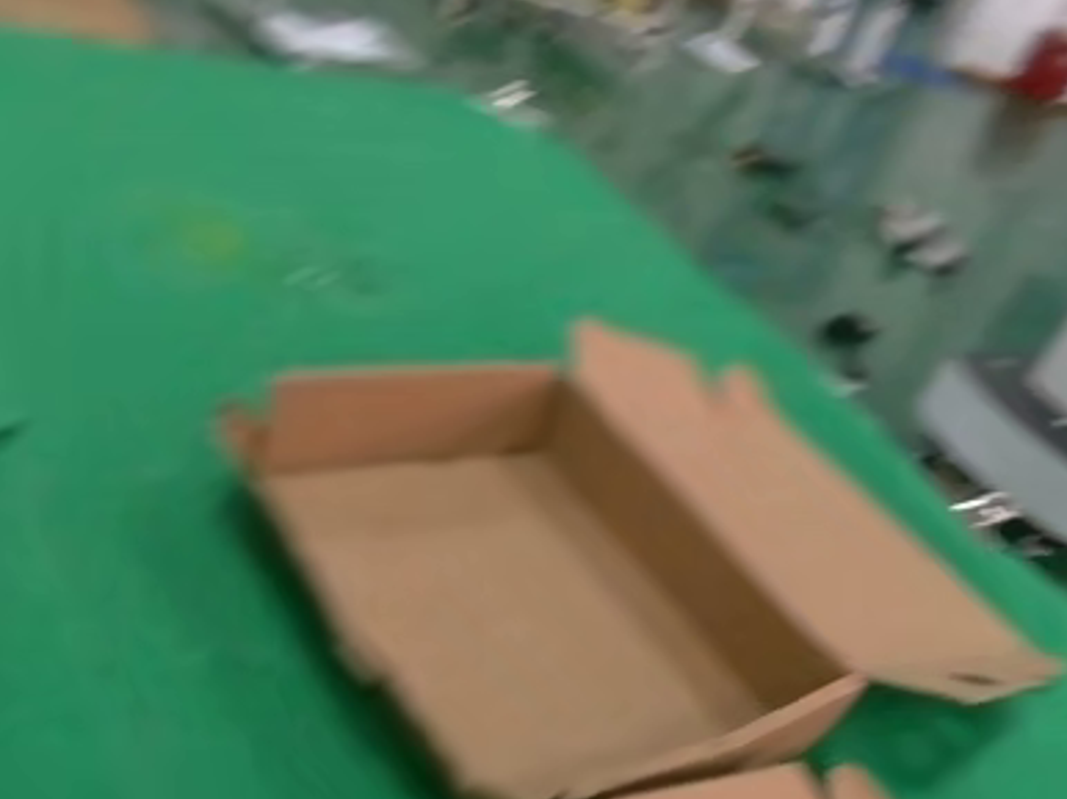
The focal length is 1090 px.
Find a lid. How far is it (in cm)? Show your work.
Location: (838, 565)
Opposite edges: (586, 323), (988, 699)
Size in the image = sqrt((988 - 586)^2 + (699 - 323)^2) = 550 px
True size: about 31.7 cm
Depth = focal length * true size / size in the image = 1090 * 31.7 / 550 = 62.8 cm
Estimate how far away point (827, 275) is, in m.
3.552
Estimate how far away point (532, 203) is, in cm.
92.6
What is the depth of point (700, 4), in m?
5.625
